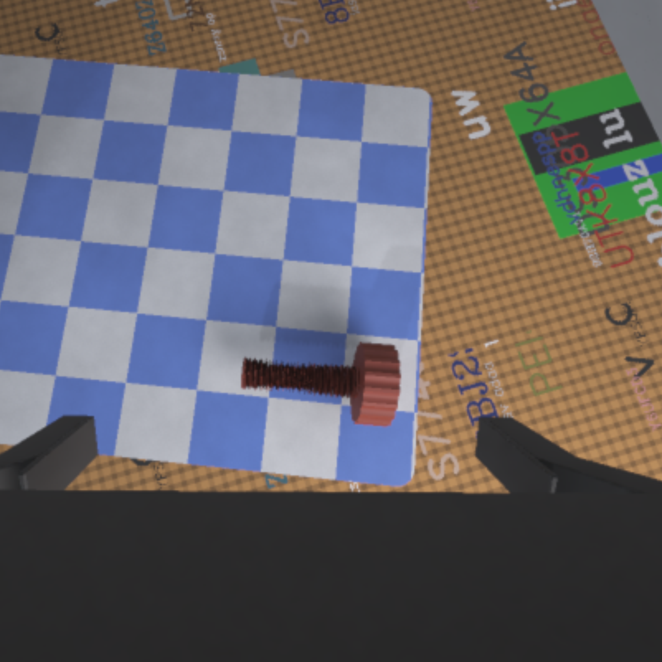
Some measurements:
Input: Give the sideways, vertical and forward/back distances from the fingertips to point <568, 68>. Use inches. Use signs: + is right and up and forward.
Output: 8.1, 7.3, 9.1
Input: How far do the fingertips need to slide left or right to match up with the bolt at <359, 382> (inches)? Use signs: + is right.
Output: 1.6
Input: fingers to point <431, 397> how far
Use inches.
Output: 6.8
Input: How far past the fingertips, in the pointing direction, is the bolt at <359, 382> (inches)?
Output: 4.4
